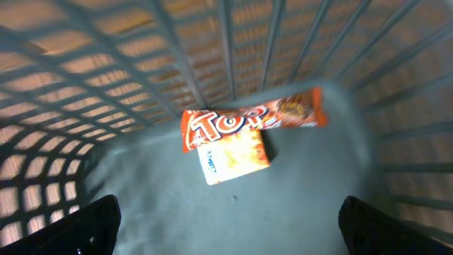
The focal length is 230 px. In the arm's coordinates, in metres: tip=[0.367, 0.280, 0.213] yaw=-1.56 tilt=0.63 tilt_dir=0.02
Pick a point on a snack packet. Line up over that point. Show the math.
Snack packet: at (294, 110)
Where the gripper would land: (228, 181)
Offset right in the image ≈ 0.079 m
Offset up in the image ≈ 0.083 m
Image right, in the arm's axes = (cos(yaw), sin(yaw)) = (cos(-1.56), sin(-1.56)) = (0.011, -1.000)
Image up, in the arm's axes = (-sin(yaw), cos(yaw)) = (1.000, 0.011)
Move = offset right · image right + offset up · image up = 0.079 · (0.011, -1.000) + 0.083 · (1.000, 0.011) = (0.084, -0.078) m
Goal = tip + move = (0.367, 0.280) + (0.084, -0.078) = (0.451, 0.202) m
Length of the move = √(0.084² + (-0.078)²) = 0.115 m
Lined up before the move (within 0.02 m)? 0.115 ≥ 0.02, so no
